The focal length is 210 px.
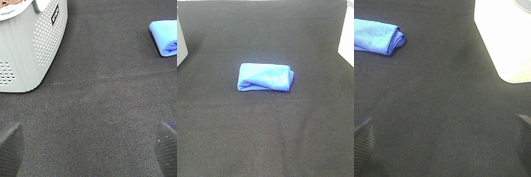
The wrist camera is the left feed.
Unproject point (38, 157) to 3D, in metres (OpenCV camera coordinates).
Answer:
(-0.085, 0.117, 0.362)

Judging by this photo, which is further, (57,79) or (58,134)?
(57,79)

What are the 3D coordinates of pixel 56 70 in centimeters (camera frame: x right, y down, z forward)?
(-7.6, -4.2, 49.0)

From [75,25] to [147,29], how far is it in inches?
8.09

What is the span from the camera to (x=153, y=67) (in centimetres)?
49.7

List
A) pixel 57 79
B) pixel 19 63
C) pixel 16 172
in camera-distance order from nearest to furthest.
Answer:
pixel 16 172
pixel 19 63
pixel 57 79

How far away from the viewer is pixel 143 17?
625mm

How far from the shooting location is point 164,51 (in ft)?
1.668

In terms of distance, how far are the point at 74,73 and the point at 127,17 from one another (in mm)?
272

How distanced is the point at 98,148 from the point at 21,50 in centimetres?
21.8

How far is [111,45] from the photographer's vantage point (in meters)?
0.548

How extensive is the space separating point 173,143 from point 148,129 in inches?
12.13

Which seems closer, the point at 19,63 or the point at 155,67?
the point at 19,63

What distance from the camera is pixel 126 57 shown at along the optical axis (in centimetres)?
51.8

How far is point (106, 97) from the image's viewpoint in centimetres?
44.2

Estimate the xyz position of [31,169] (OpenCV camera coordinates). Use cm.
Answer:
(-9.3, 13.2, 35.0)

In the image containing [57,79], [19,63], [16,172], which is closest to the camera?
[16,172]

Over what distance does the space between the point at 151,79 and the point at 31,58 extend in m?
0.265

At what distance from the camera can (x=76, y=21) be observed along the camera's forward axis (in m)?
0.613

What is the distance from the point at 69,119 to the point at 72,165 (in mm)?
86

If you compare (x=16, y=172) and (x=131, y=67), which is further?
(x=131, y=67)

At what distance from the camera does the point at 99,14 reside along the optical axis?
637mm

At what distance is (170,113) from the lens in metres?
0.418
